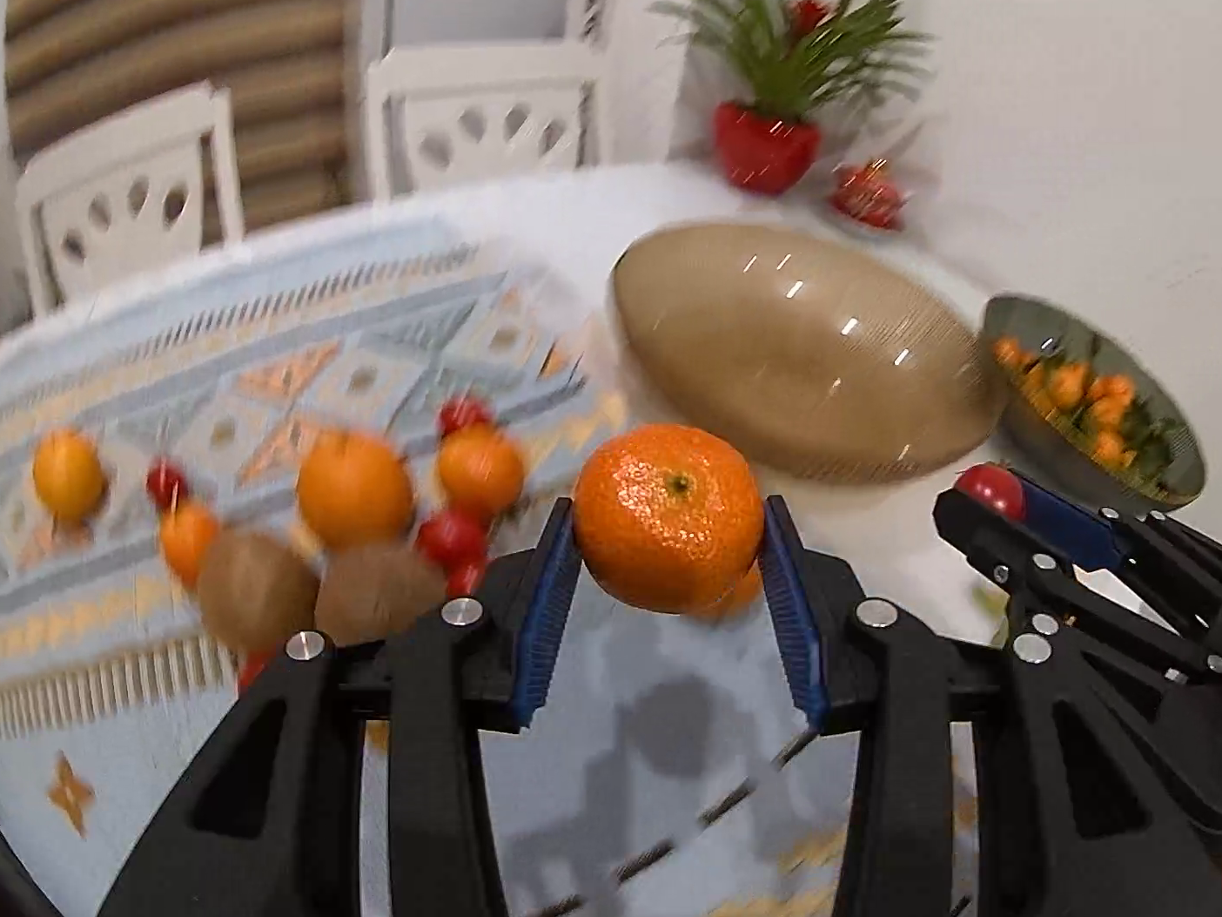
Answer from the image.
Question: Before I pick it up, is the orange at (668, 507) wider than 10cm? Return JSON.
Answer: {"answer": false}

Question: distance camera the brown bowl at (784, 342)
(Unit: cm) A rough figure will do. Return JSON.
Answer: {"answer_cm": 41}

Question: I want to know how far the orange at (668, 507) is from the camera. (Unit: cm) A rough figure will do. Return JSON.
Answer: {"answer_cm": 11}

